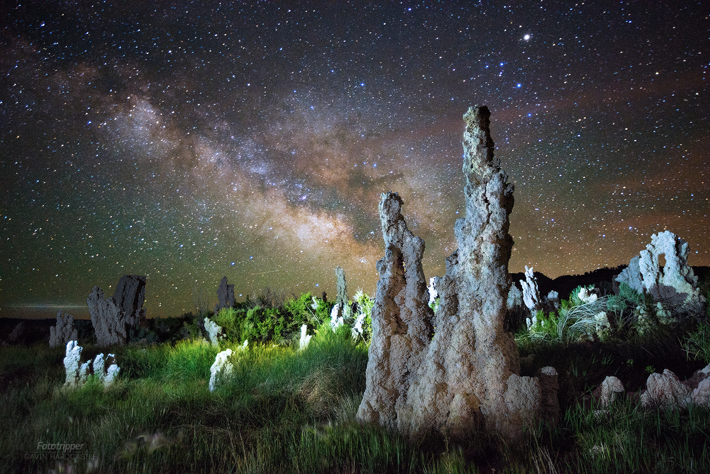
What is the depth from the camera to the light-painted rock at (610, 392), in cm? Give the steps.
Opposite edges: (608, 376), (608, 406)
Actual size parallel to the image plane ≈ 36.3 cm
Size in pixels = 406 - 376 = 30 px
Focal length ≈ 380 px
Depth = focal length · actual size / size in pixels = 380 · 36.3 / 30 = 459.8 cm
